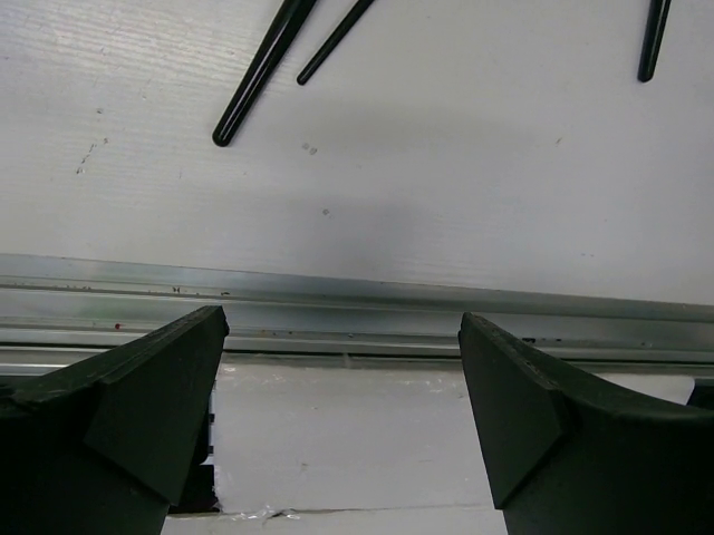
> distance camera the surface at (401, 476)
0.370 m
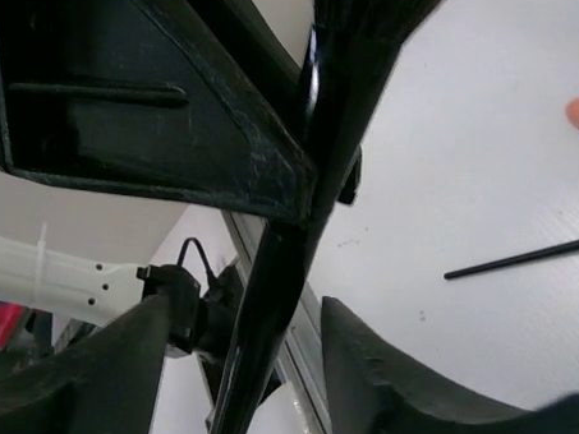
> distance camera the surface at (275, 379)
0.522 m
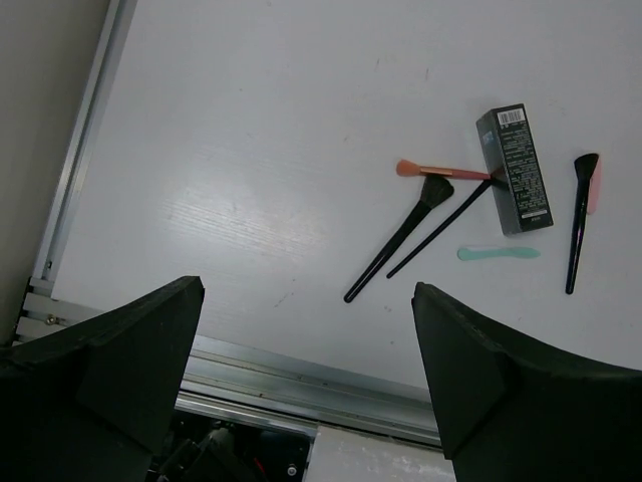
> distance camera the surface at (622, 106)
0.503 m
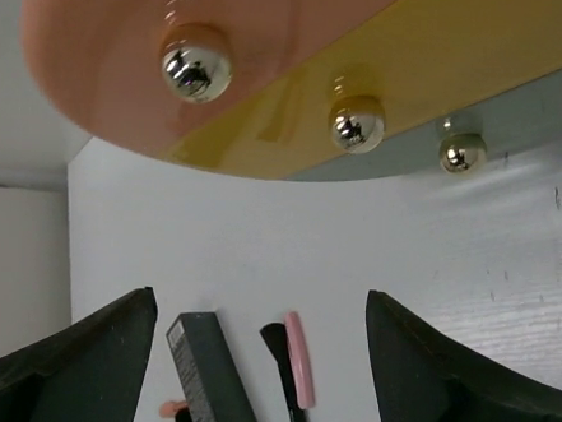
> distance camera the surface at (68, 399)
0.087 m
